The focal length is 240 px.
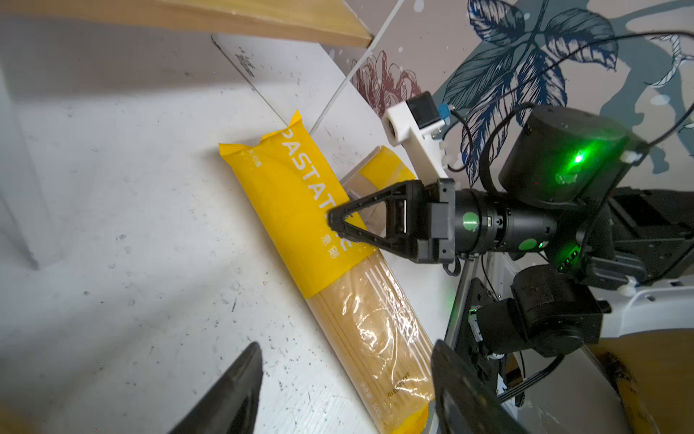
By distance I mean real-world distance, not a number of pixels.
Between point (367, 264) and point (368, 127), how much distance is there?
373 millimetres

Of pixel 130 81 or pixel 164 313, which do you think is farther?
pixel 130 81

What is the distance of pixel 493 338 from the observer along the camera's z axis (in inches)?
13.30

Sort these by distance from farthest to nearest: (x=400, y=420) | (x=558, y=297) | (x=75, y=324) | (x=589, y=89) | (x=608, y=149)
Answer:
(x=589, y=89) → (x=558, y=297) → (x=400, y=420) → (x=608, y=149) → (x=75, y=324)

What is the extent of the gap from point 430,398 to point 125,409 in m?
0.222

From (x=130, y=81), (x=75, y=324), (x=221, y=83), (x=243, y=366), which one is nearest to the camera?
(x=243, y=366)

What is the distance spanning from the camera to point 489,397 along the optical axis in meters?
0.066

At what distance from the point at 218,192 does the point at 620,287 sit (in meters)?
0.370

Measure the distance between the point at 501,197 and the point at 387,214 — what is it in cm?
10.5

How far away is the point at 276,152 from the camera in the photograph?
0.235 metres

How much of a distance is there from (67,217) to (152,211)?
0.048 m

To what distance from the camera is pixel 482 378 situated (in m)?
0.315

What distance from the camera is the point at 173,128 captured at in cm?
25.7

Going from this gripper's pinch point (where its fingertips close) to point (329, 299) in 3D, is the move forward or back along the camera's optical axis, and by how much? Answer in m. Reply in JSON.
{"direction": "forward", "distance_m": 0.126}

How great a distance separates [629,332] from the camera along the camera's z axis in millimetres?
247

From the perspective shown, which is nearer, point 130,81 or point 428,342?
point 428,342

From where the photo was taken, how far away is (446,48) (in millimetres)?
533

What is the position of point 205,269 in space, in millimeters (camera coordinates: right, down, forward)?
(-118, 46, 206)

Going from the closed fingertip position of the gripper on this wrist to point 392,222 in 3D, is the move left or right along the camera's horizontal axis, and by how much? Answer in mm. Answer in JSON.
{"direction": "right", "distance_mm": 45}

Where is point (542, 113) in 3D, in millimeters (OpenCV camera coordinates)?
(155, -73, 192)

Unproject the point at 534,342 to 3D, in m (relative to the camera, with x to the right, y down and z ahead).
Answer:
(0.226, 0.146, 0.291)

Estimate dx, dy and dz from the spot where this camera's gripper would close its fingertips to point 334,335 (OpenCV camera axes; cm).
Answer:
(-0.9, 5.3, 12.5)

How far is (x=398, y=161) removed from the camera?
0.471m

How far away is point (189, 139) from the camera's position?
261mm

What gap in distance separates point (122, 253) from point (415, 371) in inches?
9.97

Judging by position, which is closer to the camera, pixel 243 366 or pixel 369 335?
pixel 243 366

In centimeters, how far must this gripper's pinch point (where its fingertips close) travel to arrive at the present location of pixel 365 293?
13.5
